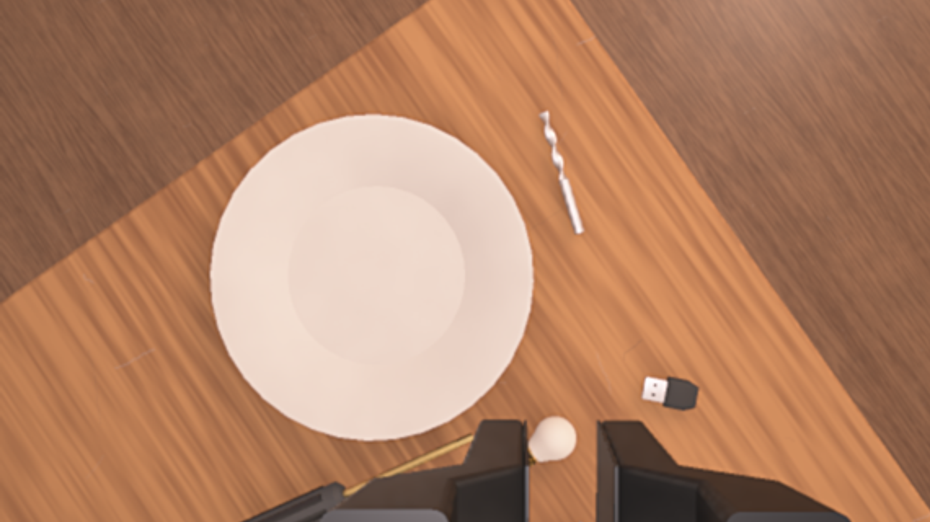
Operator: Is the plug at column 671, row 392 at a distance of less than 40 cm from the tips of the gripper fingers?
Options: Yes | No
Robot: Yes
Operator: Within 3.3 cm, is the end effector aimed at the drill bit at column 563, row 178?
Options: No | Yes
Robot: No
Operator: Across and up/down, how far is the screwdriver at column 312, row 508 from where the TCP is pointing?
Options: right 12 cm, up 11 cm | left 12 cm, down 11 cm | left 12 cm, up 11 cm | right 12 cm, down 11 cm
Robot: left 12 cm, down 11 cm
